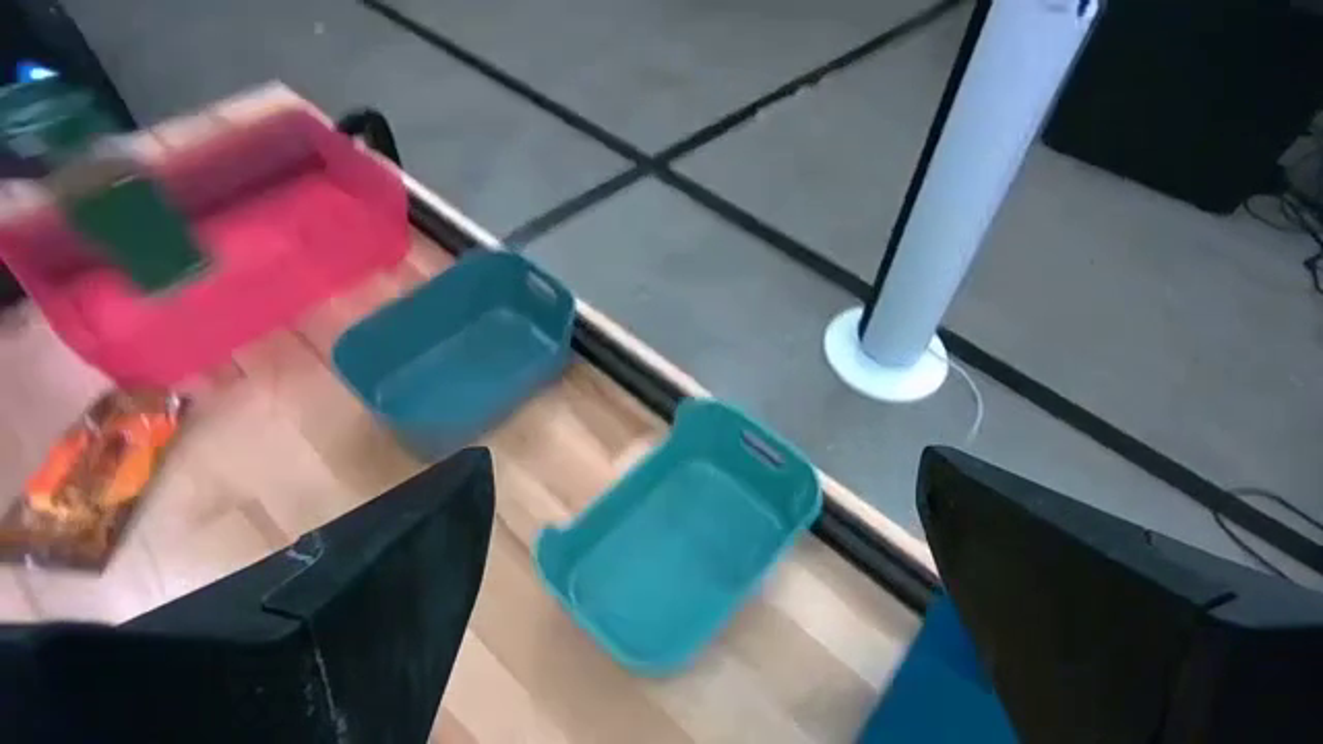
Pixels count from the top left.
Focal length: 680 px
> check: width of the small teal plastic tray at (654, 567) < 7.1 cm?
No
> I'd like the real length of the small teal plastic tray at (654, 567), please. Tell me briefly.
End to end, the small teal plastic tray at (654, 567) spans about 15.9 cm.
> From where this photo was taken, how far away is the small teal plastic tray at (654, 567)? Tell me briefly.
The camera sees the small teal plastic tray at (654, 567) at a depth of 40.9 cm.
